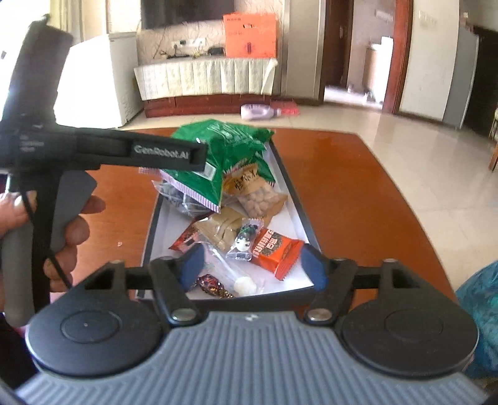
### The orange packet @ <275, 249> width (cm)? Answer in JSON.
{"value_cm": 4.9}

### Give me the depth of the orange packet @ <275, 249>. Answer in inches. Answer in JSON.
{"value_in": 9.2}

